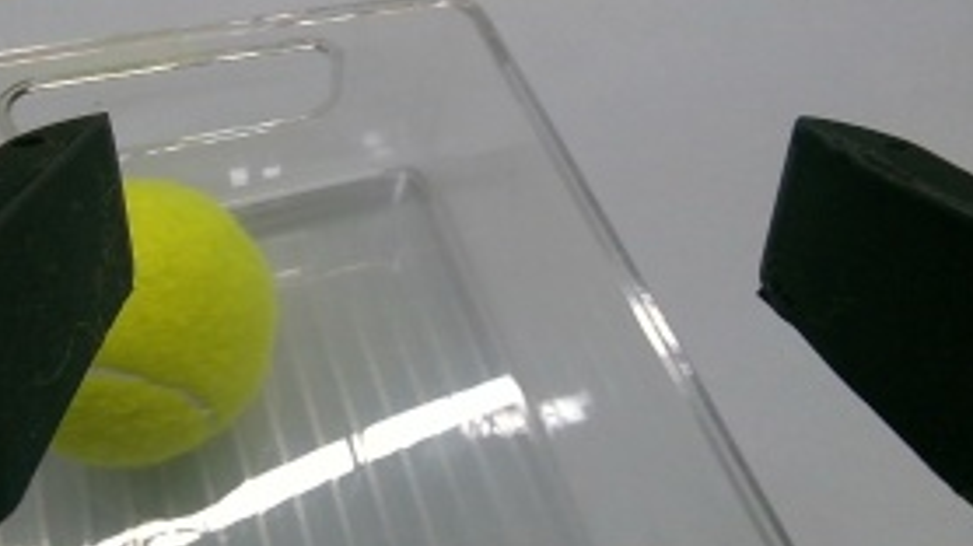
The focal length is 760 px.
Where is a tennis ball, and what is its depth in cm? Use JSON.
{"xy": [180, 369], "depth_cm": 16.7}
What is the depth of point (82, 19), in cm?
28.2
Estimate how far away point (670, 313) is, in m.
0.246
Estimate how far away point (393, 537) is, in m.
0.197
